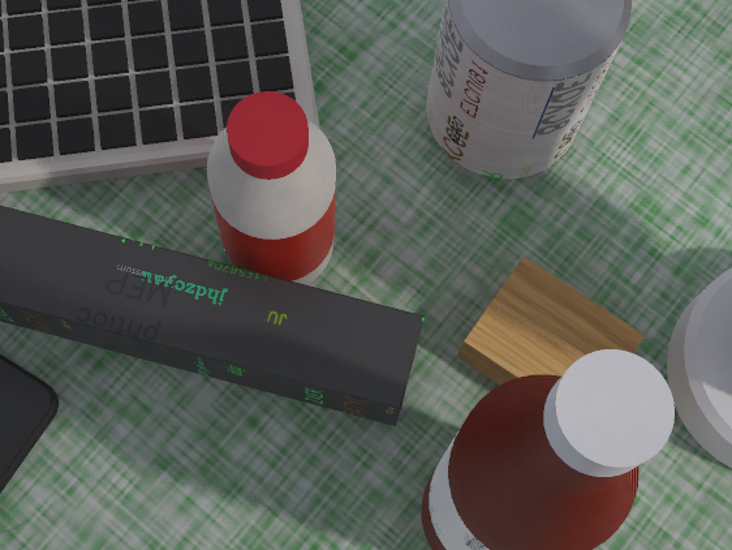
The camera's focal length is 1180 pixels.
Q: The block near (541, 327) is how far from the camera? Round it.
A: 51 centimeters
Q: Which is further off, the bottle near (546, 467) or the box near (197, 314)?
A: the box
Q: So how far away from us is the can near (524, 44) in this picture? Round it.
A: 46 centimeters
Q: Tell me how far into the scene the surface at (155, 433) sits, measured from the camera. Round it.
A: 52 centimeters
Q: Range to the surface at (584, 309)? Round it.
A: 52 centimeters
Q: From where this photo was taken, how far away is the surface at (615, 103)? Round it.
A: 58 centimeters
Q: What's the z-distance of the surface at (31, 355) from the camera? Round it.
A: 53 centimeters
